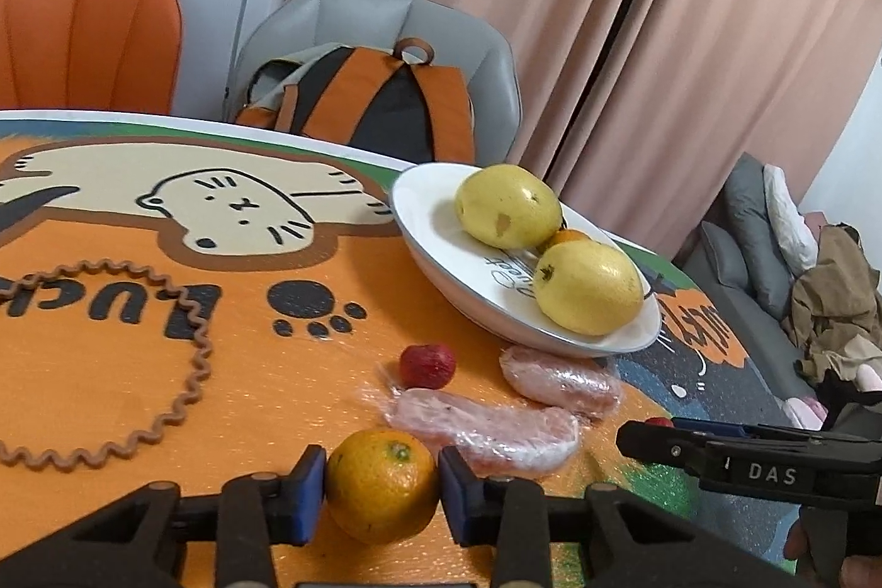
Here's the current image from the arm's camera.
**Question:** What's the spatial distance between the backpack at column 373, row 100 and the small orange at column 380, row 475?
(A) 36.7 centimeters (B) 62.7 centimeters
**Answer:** B

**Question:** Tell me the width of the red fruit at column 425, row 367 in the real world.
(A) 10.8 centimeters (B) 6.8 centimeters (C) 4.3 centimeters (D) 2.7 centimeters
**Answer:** D

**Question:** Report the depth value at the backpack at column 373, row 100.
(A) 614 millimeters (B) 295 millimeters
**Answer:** A

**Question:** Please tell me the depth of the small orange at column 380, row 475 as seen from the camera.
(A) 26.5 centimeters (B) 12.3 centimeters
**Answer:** B

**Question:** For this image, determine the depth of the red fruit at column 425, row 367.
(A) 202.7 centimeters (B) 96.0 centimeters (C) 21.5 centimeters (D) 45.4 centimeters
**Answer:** C

